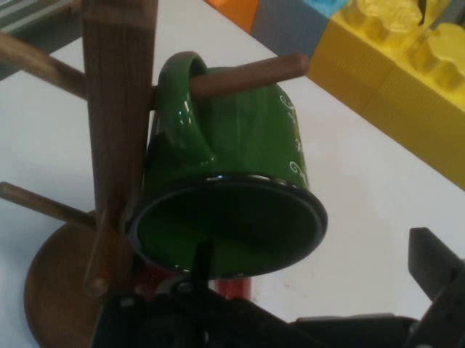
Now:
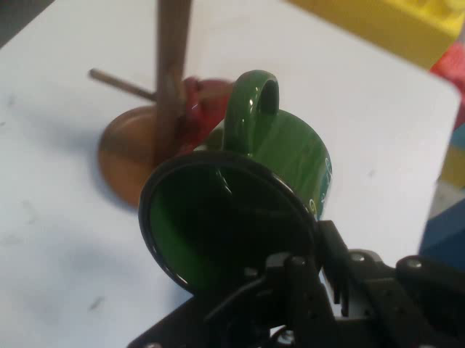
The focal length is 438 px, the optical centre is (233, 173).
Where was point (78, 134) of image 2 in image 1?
[16, 233]
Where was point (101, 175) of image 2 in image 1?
[25, 298]
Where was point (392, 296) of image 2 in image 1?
on the gripper
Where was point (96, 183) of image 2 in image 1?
[14, 309]
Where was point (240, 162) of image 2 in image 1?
moved
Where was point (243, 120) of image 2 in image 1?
moved
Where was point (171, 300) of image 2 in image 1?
out of view
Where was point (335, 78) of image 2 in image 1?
[374, 212]
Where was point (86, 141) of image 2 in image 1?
[23, 244]
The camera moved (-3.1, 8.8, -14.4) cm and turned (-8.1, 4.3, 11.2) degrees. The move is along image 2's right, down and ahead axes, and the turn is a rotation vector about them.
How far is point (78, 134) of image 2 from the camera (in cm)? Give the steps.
Same point in image 1: (16, 233)
Lens distortion: small
With the camera's turn undone = (16, 233) rotated by (8.1, -4.3, -11.2) degrees = (-12, 217)
Parallax in x = -12 - 78 = -90 px
Pixels from centre = -12 - 233 = -245 px
Depth = (focal length × move right - pixels from centre × move ahead) / parallax = (438 × (-3.1) - (-245) × (-14.4)) / (-90) = (-1357.8 - 3528) / (-90) = -4885.8 / (-90) = 54.3 cm
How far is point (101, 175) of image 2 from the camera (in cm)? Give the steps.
Same point in image 1: (25, 298)
Lens distortion: small
With the camera's turn undone = (25, 298) rotated by (8.1, -4.3, -11.2) degrees = (15, 278)
Parallax in y = 278 - 175 = 103 px
Pixels from centre = 278 - 173 = 105 px
Depth = (focal length × move down - pixels from centre × move ahead) / parallax = (438 × 8.8 - 105 × (-14.4)) / 103 = (3854.4 - (-1512)) / 103 = 5366.4 / 103 = 52.1 cm
